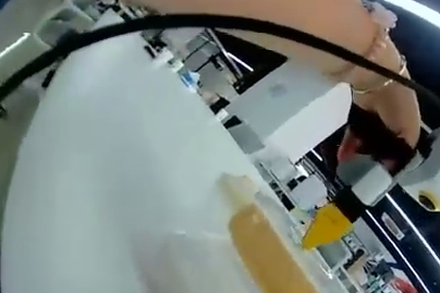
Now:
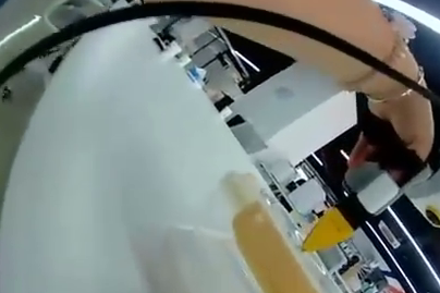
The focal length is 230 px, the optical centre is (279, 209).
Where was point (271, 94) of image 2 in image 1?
[266, 92]
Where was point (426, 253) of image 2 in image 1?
[430, 242]
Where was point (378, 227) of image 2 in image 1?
[381, 219]
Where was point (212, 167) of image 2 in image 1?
[210, 169]
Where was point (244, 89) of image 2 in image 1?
[239, 90]
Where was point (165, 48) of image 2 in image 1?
[156, 55]
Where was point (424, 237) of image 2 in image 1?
[428, 227]
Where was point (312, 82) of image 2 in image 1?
[306, 78]
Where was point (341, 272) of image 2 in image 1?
[346, 267]
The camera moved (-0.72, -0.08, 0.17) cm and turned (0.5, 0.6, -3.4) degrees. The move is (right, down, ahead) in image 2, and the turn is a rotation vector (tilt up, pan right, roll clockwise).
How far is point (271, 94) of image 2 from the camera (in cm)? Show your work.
In image 1: (266, 92)
Lens distortion: too large to triangulate
Depth ≈ 316.7 cm
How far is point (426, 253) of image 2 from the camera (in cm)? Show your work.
In image 1: (430, 242)
Lens distortion: too large to triangulate
Depth ≈ 397.0 cm
